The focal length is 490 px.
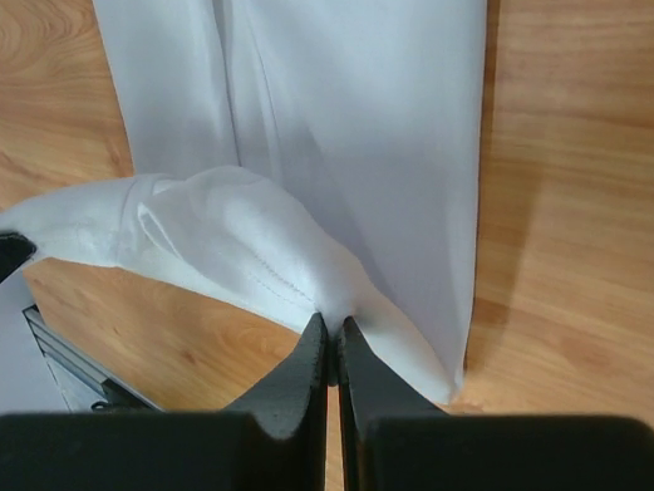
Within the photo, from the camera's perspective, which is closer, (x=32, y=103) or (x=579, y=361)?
(x=579, y=361)

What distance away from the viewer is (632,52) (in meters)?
0.14

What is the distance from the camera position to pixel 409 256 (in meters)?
0.21

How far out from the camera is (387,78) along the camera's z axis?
18.3 centimetres

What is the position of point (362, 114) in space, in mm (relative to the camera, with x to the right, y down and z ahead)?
(14, -53, 197)

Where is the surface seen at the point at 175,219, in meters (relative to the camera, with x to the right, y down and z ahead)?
(-0.058, -0.010, 0.186)

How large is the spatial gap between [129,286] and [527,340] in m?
0.35

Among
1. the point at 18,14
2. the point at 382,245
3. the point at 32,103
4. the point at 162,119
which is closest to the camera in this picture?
the point at 382,245

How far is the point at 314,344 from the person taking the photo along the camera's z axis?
11.0cm

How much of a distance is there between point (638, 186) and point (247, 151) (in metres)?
0.17

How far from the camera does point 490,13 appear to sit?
15.6cm

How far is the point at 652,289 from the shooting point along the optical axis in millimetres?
161

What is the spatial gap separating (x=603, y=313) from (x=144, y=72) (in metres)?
0.25

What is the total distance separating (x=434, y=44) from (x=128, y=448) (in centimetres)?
16.7

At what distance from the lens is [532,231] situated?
17.9 cm

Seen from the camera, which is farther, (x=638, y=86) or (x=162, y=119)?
(x=162, y=119)

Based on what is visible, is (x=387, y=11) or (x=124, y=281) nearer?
(x=387, y=11)

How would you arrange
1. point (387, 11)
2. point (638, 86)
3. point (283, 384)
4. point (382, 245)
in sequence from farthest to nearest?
point (382, 245) > point (387, 11) > point (638, 86) > point (283, 384)

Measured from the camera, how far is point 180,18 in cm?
23.3

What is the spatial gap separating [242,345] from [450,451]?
1.103 feet

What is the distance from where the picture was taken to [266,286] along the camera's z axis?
0.17 meters

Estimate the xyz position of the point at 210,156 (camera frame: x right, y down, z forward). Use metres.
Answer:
(-0.063, -0.048, 0.266)

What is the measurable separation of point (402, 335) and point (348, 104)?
0.312ft
